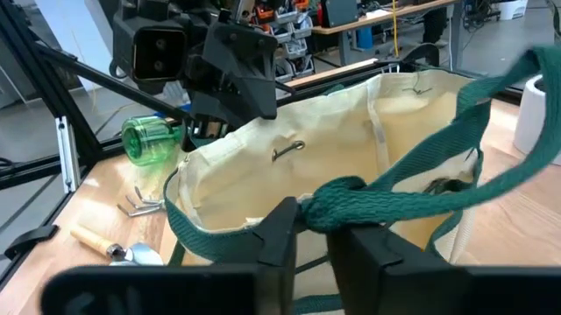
Check the distance from my fingertips to the green strap at column 347, row 201. Reply in plain English.
Answer: Straight-line range from the fingertips to the green strap at column 347, row 201: 2.7 centimeters.
How far forward must the end effector still travel before its fingertips draw level with the gardening bag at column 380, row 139? Answer in a sentence.
Answer: Along where the gripper points, the separation between its tips and the gardening bag is 10.7 centimeters.
Exercise: find the lateral displacement from the fingertips to the gardening bag. Answer in a sentence.
Answer: The horizontal offset in the image from the tool tip to the gardening bag is 6.2 centimeters right.
